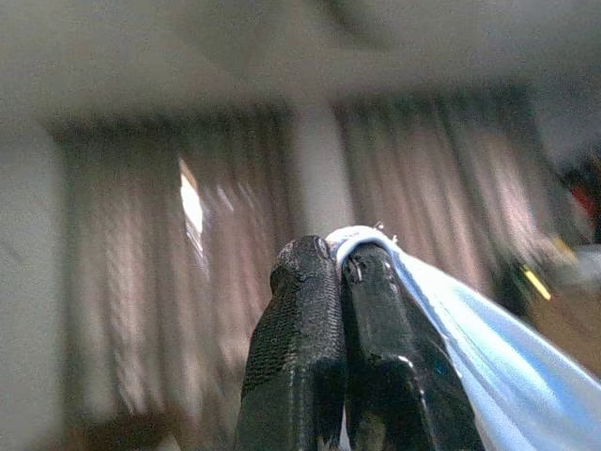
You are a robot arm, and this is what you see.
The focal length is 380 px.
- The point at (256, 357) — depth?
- The point at (256, 357) appears at a camera distance of 0.063 m.
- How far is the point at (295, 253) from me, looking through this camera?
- Along the camera's viewing axis, the point at (295, 253) is 0.083 m out.
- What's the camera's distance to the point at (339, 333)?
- From the lens, the point at (339, 333) is about 0.063 m away.
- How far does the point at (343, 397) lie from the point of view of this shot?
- The range from the camera to the point at (343, 397) is 0.062 m.
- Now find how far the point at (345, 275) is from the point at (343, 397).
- The actual distance between the point at (343, 397) and the point at (345, 275) is close to 0.023 m.
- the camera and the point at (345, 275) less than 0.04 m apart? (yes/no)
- no
